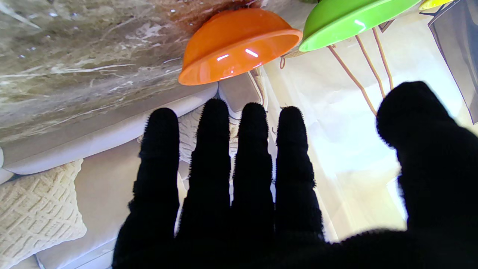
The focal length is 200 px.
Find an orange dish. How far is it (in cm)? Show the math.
Pixel: (231, 48)
Edges: (182, 62), (285, 21)
Size in the image = √((285 − 182)² + (62 − 21)²) = 111 px
Real size ≈ 10.6 cm
Distance = focal length × real size / size in the image = 200 × 10.6 / 111 = 19.1 cm
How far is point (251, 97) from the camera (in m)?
0.542
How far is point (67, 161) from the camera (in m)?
0.470
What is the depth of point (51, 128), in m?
0.440
